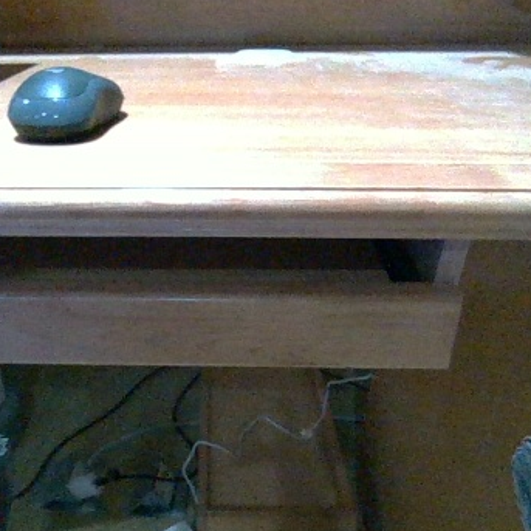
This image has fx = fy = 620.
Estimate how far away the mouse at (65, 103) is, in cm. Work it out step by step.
Real span ≈ 4.8 cm
Edges: (65, 67), (65, 141)
Span in the image = 141 - 67 = 74 px
Depth = focal length × real span / span in the image = 620 × 4.8 / 74 = 40.2 cm
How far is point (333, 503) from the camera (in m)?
1.052
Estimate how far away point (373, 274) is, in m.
0.354
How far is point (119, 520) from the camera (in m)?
1.148
